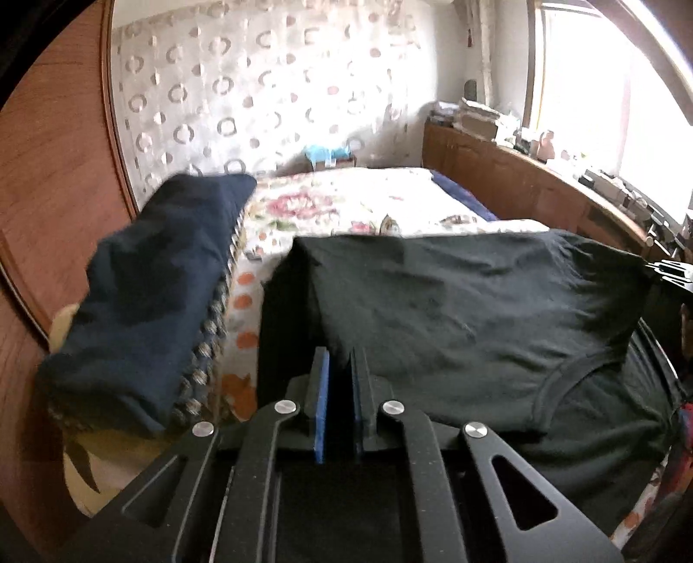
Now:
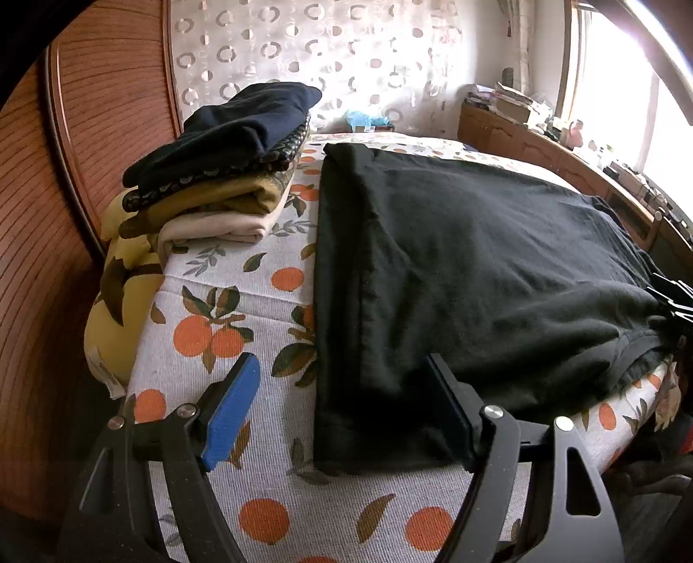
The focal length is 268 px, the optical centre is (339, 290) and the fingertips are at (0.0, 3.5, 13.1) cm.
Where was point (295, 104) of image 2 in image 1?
[204, 248]
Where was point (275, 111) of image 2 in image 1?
[172, 292]
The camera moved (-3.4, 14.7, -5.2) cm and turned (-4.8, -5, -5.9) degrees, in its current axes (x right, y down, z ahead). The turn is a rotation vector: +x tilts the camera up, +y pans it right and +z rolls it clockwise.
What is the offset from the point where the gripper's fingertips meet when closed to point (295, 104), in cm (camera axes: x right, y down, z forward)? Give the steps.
Same point in image 1: (204, 248)
Lens distortion: too large to triangulate
Depth by eye ≈ 23.7 cm
Right of the camera ≈ -4.7 cm
Down from the camera ≈ -20.2 cm
From the fingertips = (right, down, depth) - fingertips = (-4.7, -20.2, 23.7) - (0.0, 3.5, 13.1) = (-4.7, -23.7, 10.6) cm
Between the fingers? no
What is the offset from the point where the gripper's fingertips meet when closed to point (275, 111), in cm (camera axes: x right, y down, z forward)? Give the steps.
Same point in image 1: (172, 292)
Lens distortion: too large to triangulate
Depth by eye ≈ 20.6 cm
Right of the camera ≈ -6.0 cm
Down from the camera ≈ -16.9 cm
From the fingertips = (right, down, depth) - fingertips = (-6.0, -16.9, 20.6) - (0.0, 3.5, 13.1) = (-6.0, -20.4, 7.5) cm
Between the fingers? no
